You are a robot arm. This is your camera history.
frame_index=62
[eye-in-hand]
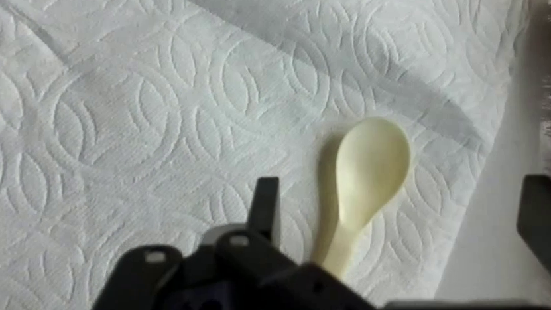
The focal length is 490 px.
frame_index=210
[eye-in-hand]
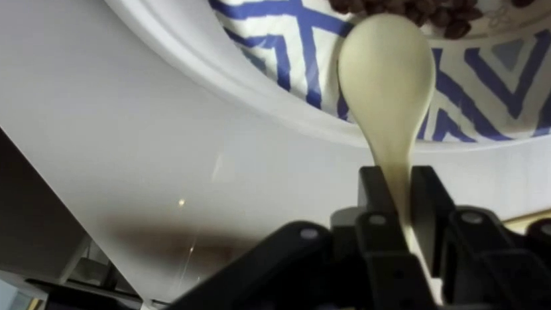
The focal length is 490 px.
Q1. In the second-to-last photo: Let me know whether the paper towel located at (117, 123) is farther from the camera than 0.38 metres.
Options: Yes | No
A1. No

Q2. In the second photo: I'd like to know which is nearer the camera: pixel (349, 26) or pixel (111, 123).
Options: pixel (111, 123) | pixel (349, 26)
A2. pixel (349, 26)

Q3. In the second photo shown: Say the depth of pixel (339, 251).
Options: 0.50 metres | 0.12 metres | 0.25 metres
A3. 0.12 metres

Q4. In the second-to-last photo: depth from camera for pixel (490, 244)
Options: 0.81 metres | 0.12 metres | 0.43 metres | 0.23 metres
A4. 0.23 metres

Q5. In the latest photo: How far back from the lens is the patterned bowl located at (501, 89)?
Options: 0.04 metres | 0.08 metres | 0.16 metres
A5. 0.16 metres

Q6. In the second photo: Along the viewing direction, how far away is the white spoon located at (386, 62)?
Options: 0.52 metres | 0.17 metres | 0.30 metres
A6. 0.17 metres

